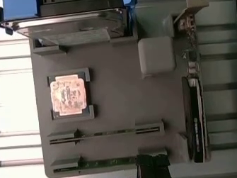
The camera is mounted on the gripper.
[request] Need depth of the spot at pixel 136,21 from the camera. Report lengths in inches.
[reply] about 14.1 inches
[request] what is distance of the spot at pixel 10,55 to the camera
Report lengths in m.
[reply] about 0.375 meters
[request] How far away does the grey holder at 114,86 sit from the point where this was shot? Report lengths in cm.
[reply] about 35.8 centimeters
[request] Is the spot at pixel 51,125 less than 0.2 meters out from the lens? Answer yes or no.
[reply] no
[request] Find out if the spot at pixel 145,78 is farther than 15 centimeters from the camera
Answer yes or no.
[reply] yes
